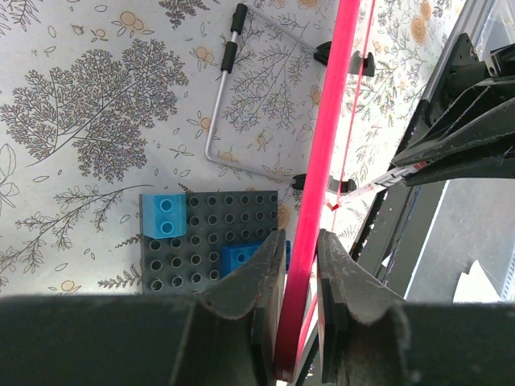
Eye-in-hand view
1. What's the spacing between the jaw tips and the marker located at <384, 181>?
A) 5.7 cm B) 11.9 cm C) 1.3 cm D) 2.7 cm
B) 11.9 cm
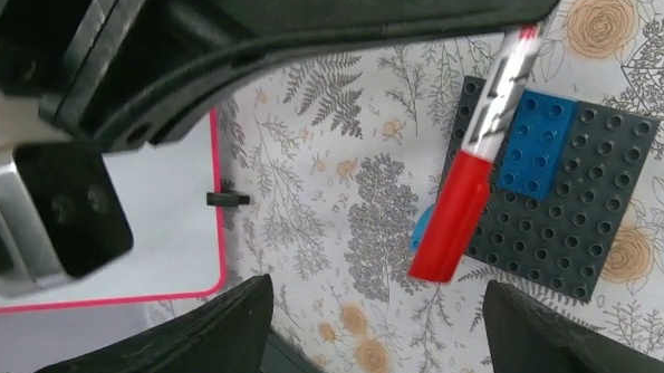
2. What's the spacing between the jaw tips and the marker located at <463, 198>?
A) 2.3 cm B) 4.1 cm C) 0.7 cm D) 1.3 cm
B) 4.1 cm
